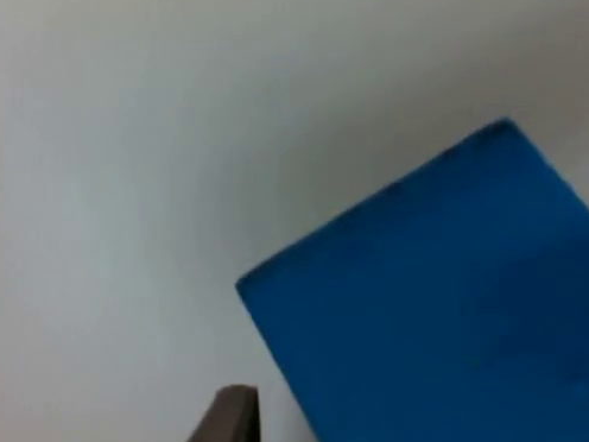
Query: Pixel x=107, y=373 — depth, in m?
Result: 0.159 m.
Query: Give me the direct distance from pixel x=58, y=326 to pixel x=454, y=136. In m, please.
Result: 0.100 m.
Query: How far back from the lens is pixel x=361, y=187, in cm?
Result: 16.5 cm.
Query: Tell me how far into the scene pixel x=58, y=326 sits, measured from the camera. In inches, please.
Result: 6.5 in.
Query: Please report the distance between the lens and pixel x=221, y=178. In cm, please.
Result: 17.2 cm.
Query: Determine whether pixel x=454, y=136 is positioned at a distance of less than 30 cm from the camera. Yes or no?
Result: Yes.
